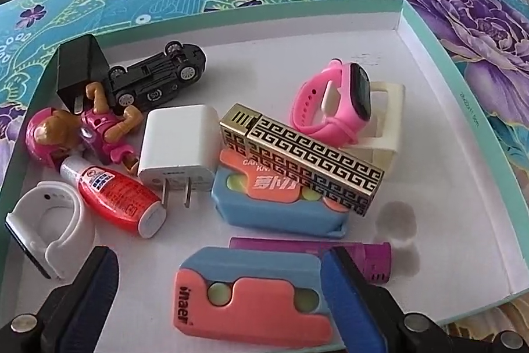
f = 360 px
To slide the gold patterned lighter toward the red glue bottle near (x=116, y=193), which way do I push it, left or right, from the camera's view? left
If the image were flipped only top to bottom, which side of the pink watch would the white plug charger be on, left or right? left
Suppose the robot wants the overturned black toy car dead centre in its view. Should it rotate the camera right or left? left
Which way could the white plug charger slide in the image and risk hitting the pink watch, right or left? right
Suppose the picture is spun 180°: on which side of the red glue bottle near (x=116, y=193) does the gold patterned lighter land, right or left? left
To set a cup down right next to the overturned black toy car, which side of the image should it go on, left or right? left
